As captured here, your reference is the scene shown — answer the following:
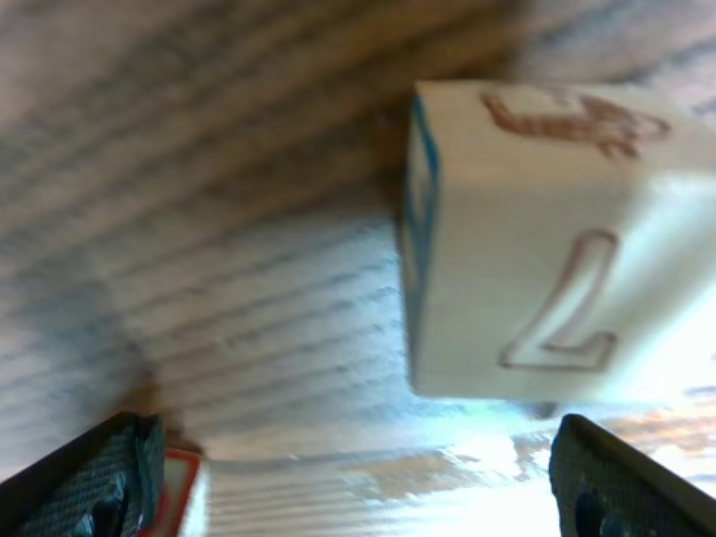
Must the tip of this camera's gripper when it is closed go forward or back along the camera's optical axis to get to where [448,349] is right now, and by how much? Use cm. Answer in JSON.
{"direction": "back", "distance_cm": 4.4}

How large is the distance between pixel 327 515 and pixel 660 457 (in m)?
0.08

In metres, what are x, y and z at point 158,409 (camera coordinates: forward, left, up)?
(0.104, 0.044, -0.031)

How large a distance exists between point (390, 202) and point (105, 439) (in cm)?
6.1

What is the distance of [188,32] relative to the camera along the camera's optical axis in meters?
0.06

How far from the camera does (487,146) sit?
45mm

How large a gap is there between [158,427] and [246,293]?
41mm

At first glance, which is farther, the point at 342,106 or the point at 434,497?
the point at 434,497

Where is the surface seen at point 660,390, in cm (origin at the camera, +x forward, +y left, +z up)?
(5.4, -3.3, -1.3)

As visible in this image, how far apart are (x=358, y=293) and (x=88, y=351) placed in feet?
0.19

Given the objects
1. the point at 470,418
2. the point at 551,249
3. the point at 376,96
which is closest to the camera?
the point at 551,249

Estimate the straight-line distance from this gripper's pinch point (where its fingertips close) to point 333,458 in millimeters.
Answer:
21

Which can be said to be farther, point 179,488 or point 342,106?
point 179,488

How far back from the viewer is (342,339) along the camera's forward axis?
0.09 metres

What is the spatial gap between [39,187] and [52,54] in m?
0.02

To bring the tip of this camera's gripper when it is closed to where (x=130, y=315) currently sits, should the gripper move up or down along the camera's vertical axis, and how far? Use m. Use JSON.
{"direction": "up", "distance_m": 0.025}

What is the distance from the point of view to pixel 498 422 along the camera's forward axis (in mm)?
104

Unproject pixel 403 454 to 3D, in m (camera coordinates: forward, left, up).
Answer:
(0.111, -0.010, -0.042)

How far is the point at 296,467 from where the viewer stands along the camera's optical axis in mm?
115

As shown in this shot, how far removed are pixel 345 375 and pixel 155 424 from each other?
4.3 centimetres

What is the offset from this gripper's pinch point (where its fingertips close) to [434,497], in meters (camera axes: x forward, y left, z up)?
(0.025, -0.024, -0.023)

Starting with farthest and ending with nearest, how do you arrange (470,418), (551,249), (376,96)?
(470,418) → (376,96) → (551,249)

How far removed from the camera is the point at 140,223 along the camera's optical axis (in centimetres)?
7.9

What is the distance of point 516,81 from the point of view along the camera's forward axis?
6.5cm

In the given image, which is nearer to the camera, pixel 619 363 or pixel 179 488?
pixel 619 363

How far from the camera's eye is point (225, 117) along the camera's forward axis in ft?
0.22

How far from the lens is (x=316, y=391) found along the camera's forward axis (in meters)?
0.10
